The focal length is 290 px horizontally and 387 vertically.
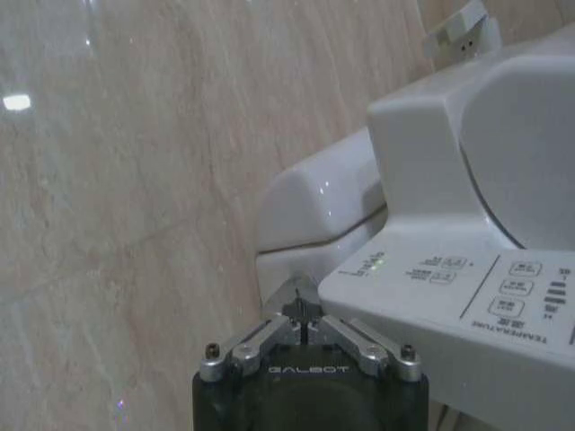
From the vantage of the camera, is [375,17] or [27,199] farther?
[375,17]

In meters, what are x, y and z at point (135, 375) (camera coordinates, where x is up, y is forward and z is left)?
(-0.102, 0.253, 0.135)

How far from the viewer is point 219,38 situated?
39.4cm

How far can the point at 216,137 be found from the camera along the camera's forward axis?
35.4 centimetres

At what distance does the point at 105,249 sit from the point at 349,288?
0.718 ft

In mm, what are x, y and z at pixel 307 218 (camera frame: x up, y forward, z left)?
(1, 306, -19)

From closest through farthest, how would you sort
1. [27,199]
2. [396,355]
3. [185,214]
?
[396,355], [27,199], [185,214]

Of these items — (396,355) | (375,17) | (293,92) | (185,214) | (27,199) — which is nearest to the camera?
(396,355)

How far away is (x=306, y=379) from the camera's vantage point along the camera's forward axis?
11.9 cm

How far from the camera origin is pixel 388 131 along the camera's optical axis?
0.25 metres

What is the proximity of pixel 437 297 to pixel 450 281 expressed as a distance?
16 millimetres

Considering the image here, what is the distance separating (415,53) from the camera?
2.240 ft

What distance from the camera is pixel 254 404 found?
0.354 ft

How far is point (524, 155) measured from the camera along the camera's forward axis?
0.623 feet

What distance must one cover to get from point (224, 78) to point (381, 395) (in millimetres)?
352

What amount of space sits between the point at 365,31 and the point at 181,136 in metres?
0.45

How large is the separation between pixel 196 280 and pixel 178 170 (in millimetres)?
93

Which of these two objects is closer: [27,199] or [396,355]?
[396,355]

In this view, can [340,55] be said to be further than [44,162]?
Yes

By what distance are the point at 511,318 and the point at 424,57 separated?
68.8cm

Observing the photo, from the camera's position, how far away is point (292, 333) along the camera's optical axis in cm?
16.0

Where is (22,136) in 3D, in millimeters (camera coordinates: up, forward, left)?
(54, 251, 231)

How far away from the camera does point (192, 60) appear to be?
362mm
